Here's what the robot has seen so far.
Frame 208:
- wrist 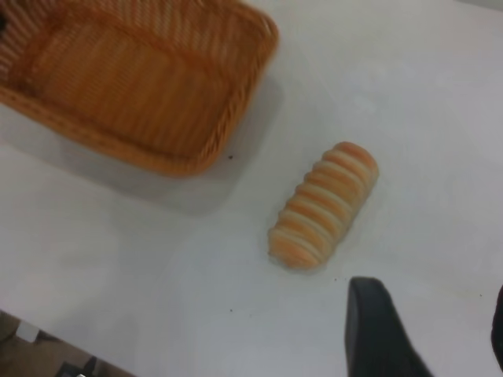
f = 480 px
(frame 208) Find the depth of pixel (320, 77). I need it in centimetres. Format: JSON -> {"result_cm": 58.2}
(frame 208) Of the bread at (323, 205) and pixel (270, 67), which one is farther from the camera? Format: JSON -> {"result": "pixel (270, 67)"}
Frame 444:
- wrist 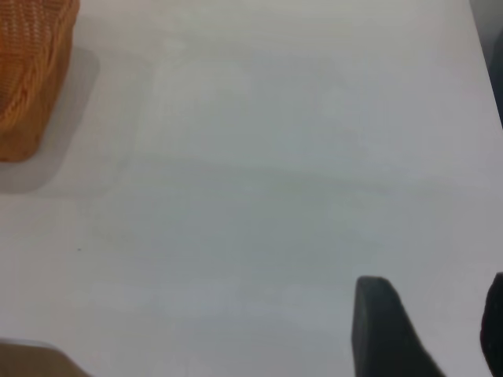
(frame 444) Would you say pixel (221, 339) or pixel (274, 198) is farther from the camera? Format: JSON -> {"result": "pixel (274, 198)"}
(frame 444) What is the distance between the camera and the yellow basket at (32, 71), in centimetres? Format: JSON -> {"result_cm": 42.7}
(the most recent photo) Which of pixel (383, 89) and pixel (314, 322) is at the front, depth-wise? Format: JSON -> {"result": "pixel (314, 322)"}
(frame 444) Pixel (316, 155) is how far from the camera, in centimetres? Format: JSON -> {"result_cm": 52.3}
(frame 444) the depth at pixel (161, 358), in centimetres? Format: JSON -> {"result_cm": 40.5}
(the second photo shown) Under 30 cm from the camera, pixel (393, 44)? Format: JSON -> {"result": false}
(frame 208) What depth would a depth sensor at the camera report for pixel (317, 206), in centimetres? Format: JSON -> {"result_cm": 45.1}
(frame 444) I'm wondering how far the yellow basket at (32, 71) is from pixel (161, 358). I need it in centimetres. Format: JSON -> {"result_cm": 27.5}
